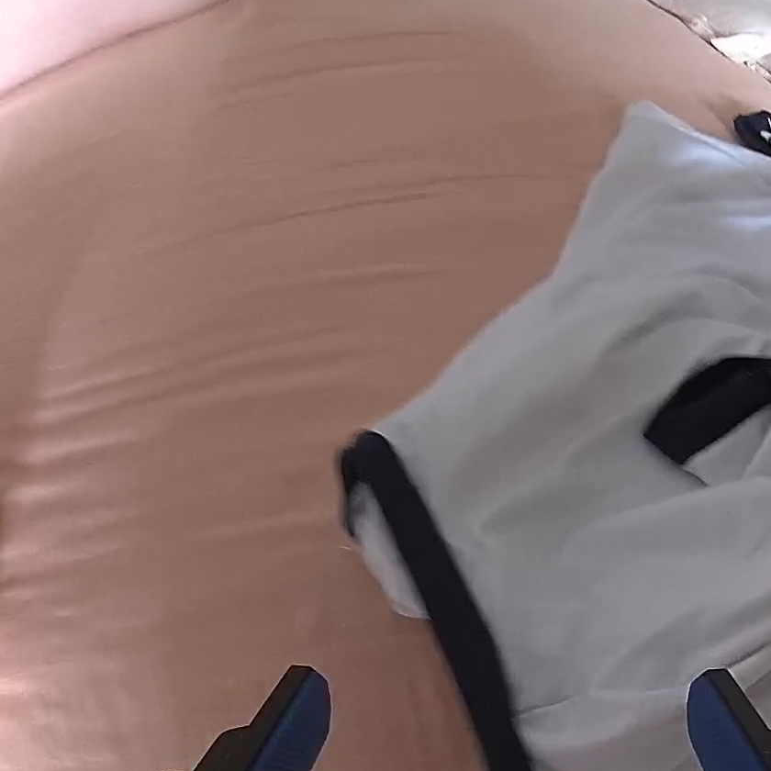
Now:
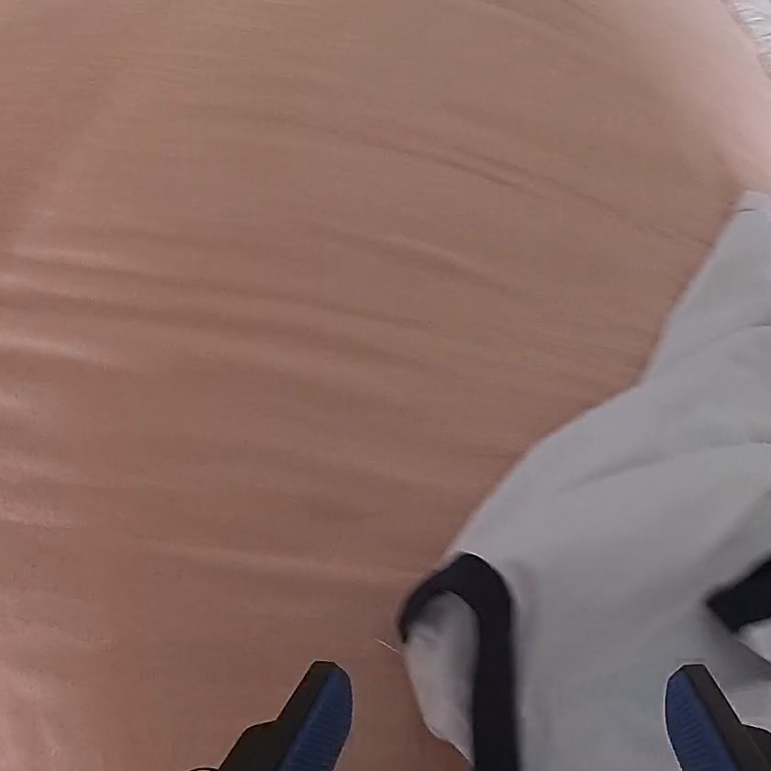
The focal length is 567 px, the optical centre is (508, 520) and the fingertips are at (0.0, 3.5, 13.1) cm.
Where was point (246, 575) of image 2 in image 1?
[248, 537]
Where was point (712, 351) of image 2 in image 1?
[607, 241]
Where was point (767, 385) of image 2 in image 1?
[674, 248]
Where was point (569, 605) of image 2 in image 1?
[491, 467]
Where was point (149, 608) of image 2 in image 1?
[183, 581]
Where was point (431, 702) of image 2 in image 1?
[383, 573]
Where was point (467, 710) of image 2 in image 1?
[411, 581]
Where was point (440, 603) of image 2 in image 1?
[359, 495]
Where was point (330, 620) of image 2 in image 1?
[314, 552]
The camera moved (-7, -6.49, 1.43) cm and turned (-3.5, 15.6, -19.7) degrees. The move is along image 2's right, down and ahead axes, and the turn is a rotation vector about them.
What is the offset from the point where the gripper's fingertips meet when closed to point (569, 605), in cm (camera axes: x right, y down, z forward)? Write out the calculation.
Same point in image 1: (491, 467)
Lens distortion: small
Without the rotation = (491, 467) rotated by (3.5, -15.6, 19.7) degrees = (360, 399)
Parallax in x = 360 - 569 = -209 px
Pixels from centre = 360 - 508 = -148 px
Depth = (focal length × move right - pixels from centre × move ahead) / parallax = (567 × (-7) - (-148) × 1.43) / (-209) = (-3969 - (-211.64)) / (-209) = -3757.36 / (-209) = 18.0 cm
Right of the camera = (x - centre x) × depth / focal length = (569 - 508) × 18.0 / 567 = 1.9 cm
Down from the camera = (y - centre y) × depth / focal length = (605 - 520) × 18.0 / 567 = 2.7 cm
Offset = (right, down, depth) - fingertips = (1.9, 2.7, 18.0) - (0.0, 3.5, 13.1) = (1.9, -0.8, 4.9) cm
Is that point where the fingertips would close? no
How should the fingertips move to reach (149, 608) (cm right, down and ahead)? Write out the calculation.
Same point in image 1: (183, 581)
Lens distortion: too large to triangulate
Depth by eye ≈ 14.0 cm
Right of the camera ≈ -10.5 cm
Down from the camera ≈ 2.6 cm
Offset = (right, down, depth) - fingertips = (-10.5, 2.6, 14.0) - (0.0, 3.5, 13.1) = (-10.5, -0.9, 0.9) cm
Is that point where the fingertips would close? no
